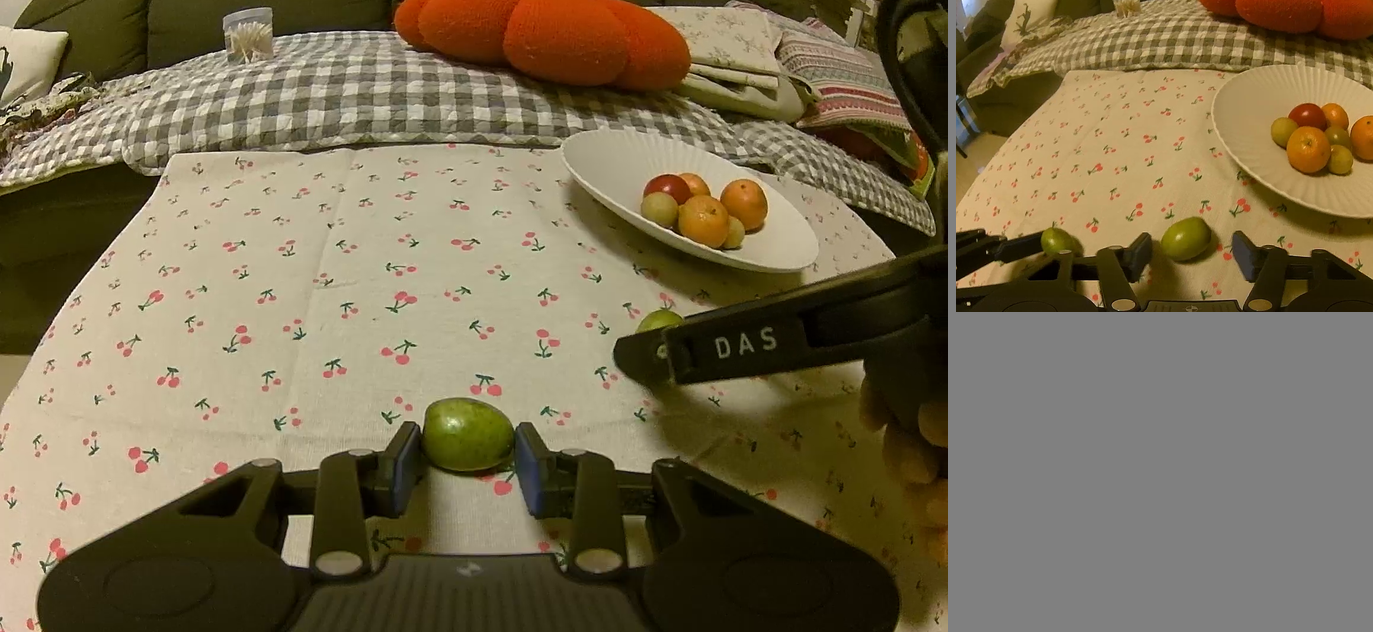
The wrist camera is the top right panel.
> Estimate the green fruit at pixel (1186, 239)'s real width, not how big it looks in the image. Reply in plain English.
About 3.5 centimetres, judging by the image.
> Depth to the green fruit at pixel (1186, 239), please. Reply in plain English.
It's 14.4 centimetres away.
